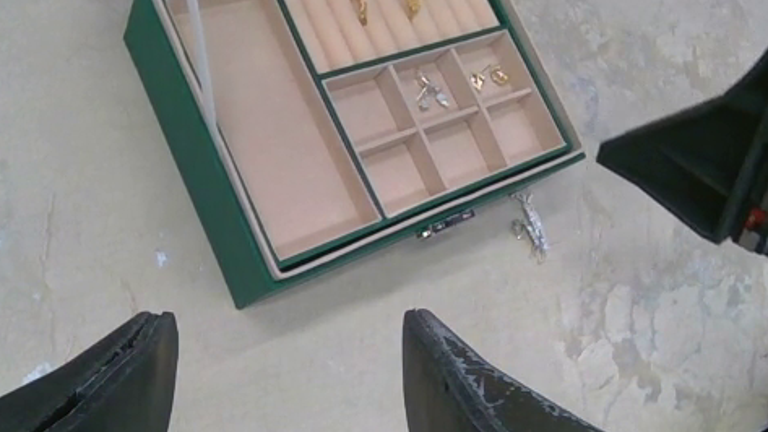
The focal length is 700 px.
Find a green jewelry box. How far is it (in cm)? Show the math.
Position in the image: (387, 119)
Edges: (136, 67), (509, 0)
Span in pixels = sqrt((509 - 136)^2 + (67 - 0)^2) = 379 px
Physical span ≈ 23.7 cm
Distance = focal length * physical span / span in pixels = 700 * 23.7 / 379 = 43.8 cm
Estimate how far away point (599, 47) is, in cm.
55.7
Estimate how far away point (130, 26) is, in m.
0.382
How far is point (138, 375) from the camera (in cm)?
11.4
